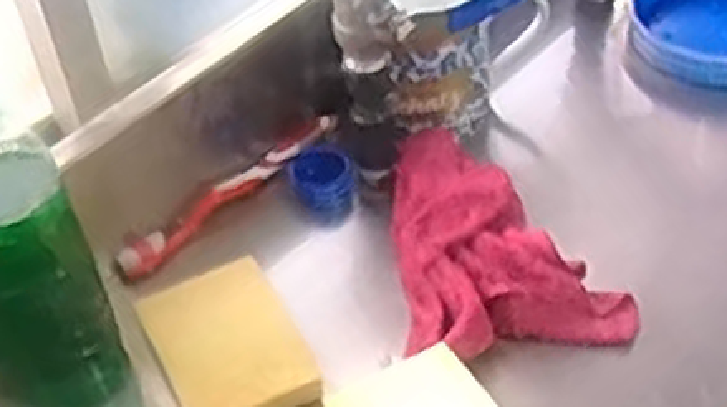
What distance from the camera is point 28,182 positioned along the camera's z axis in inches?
22.24

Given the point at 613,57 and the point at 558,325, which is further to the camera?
the point at 613,57

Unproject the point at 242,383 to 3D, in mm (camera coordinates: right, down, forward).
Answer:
(-66, 98, 632)

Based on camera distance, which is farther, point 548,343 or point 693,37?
point 693,37

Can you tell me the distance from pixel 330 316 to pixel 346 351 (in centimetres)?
2.7

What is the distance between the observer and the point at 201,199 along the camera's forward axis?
746 millimetres

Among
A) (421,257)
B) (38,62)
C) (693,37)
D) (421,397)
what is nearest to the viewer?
(421,397)

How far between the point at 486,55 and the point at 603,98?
0.197 m

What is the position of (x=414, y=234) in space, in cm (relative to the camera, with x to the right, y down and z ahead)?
(3.0, 1.8, 68.8)

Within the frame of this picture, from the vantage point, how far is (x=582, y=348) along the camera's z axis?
660 mm

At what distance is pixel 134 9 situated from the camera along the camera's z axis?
771 mm

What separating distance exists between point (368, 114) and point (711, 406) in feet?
0.864

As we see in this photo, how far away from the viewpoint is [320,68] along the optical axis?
0.766m

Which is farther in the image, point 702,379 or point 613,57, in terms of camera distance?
point 613,57

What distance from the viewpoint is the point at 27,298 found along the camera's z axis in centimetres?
59.1

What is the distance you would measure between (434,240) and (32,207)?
23.0 cm

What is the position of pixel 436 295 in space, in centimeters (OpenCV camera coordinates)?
(4.2, 5.3, 66.9)

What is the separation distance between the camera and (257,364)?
0.638 metres

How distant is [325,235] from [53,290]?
9.59 inches

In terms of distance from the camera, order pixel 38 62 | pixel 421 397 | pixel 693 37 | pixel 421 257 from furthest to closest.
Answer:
pixel 693 37
pixel 38 62
pixel 421 257
pixel 421 397

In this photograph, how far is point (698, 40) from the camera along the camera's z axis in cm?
83.1

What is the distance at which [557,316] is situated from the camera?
2.130ft

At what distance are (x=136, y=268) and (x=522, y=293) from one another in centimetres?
24.0
